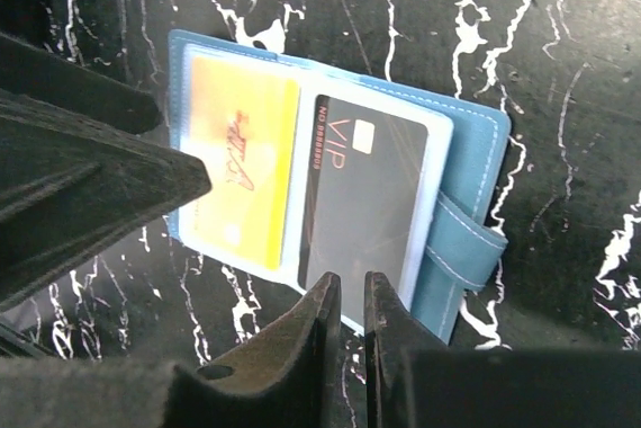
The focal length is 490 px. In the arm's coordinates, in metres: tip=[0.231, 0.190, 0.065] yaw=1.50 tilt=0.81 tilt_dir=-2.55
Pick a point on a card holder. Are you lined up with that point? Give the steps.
Card holder: at (465, 247)
Where the gripper would land if lowered vertically: (405, 250)
Gap right in the picture: about 0.023 m
Gap up in the picture: about 0.005 m
Picture right, in the arm's axes = (cos(yaw), sin(yaw)) = (cos(1.50), sin(1.50)) = (0.071, 0.997)
Picture up, in the arm's axes = (-sin(yaw), cos(yaw)) = (-0.997, 0.071)
Move = gap right * picture right + gap up * picture up = 0.023 * (0.071, 0.997) + 0.005 * (-0.997, 0.071) = (-0.003, 0.023) m
New position = tip + move = (0.231, 0.190) + (-0.003, 0.023) = (0.228, 0.213) m
Distance to move = sqrt((-0.003)^2 + 0.023^2) = 0.023 m
Lined up (within 0.02 m)? 0.023 >= 0.02, so no
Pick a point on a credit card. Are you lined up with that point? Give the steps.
Credit card: at (243, 100)
Where the gripper would land if lowered vertically: (405, 250)
Gap right in the picture: about -0.077 m
Gap up in the picture: about 0.053 m
Picture right, in the arm's axes = (cos(yaw), sin(yaw)) = (cos(1.50), sin(1.50)) = (0.071, 0.997)
Picture up, in the arm's axes = (-sin(yaw), cos(yaw)) = (-0.997, 0.071)
Move = gap right * picture right + gap up * picture up = -0.077 * (0.071, 0.997) + 0.053 * (-0.997, 0.071) = (-0.058, -0.073) m
New position = tip + move = (0.231, 0.190) + (-0.058, -0.073) = (0.173, 0.117) m
Distance to move = sqrt((-0.058)^2 + (-0.073)^2) = 0.093 m
Lined up (within 0.02 m)? 0.093 >= 0.02, so no
